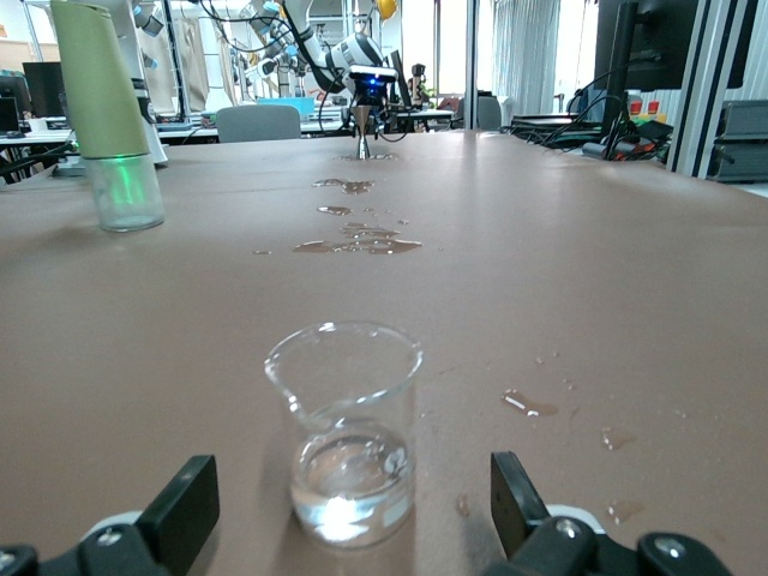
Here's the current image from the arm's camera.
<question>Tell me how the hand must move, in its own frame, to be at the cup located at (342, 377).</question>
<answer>0.005 meters to the left; 0.027 meters up; 0.008 meters forward.</answer>
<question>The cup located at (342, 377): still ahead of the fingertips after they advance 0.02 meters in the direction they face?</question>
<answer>No.</answer>
